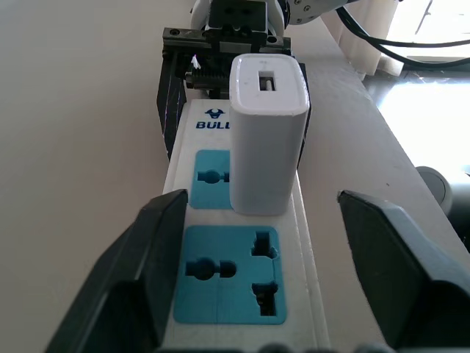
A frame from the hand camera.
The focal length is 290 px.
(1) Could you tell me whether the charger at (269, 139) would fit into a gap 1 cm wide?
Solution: nope
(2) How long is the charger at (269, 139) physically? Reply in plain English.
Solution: The longest side of the charger at (269, 139) is approximately 5.6 cm.
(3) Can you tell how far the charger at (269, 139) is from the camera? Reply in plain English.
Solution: The charger at (269, 139) lies at roughly 8.3 cm from the camera.
